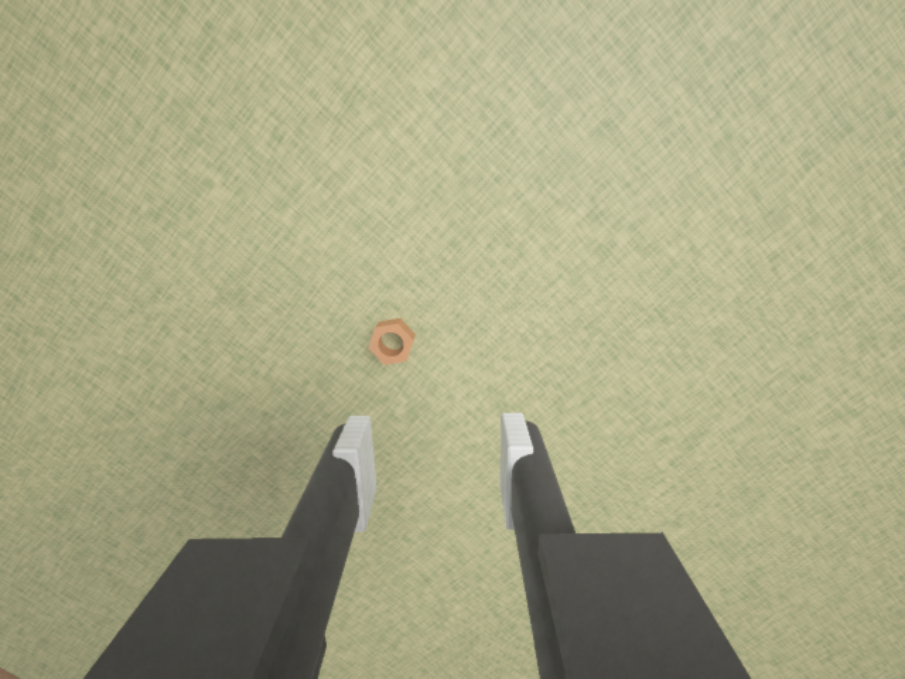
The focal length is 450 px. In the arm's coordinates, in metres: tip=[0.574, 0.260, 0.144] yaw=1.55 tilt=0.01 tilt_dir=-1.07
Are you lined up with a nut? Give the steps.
Nut: at (386, 351)
Where the gripper would land: (450, 288)
Offset right in the picture ≈ -0.042 m
Offset up in the picture ≈ -0.040 m
Picture right, in the arm's axes = (cos(yaw), sin(yaw)) = (cos(1.55), sin(1.55)) = (0.021, 1.000)
Picture up, in the arm's axes = (-sin(yaw), cos(yaw)) = (-1.000, 0.021)
Move = offset right × picture right + offset up × picture up = -0.042 × (0.021, 1.000) + (-0.040) × (-1.000, 0.021) = (0.039, -0.043) m
New position = tip + move = (0.574, 0.260) + (0.039, -0.043) = (0.613, 0.217) m
Length of the move = √(0.039² + (-0.043)²) = 0.058 m
Lined up (within 0.02 m)? 0.058 ≥ 0.02, so no
